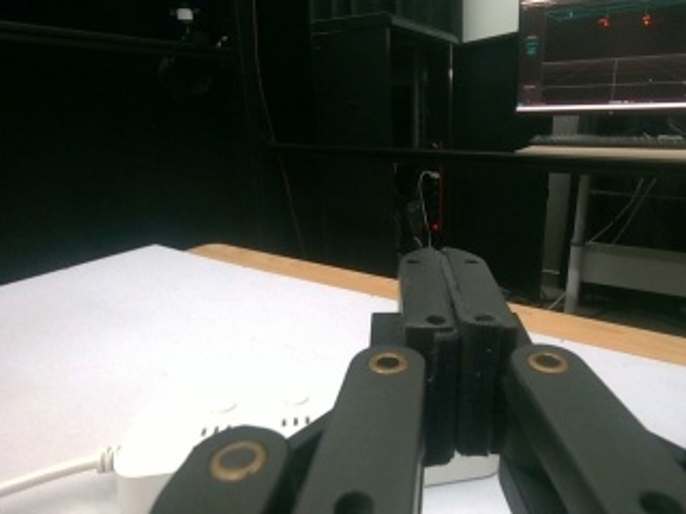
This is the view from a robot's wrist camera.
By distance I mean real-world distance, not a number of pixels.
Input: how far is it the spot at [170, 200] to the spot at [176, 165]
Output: 0.11 m
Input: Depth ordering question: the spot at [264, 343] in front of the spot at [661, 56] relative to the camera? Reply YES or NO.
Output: YES
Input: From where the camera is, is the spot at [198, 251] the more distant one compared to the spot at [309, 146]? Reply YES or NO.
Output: NO
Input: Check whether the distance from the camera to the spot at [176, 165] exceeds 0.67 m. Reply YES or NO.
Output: YES
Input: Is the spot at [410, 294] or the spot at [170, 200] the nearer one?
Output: the spot at [410, 294]
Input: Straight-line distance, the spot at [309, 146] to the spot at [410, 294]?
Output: 1.47 m
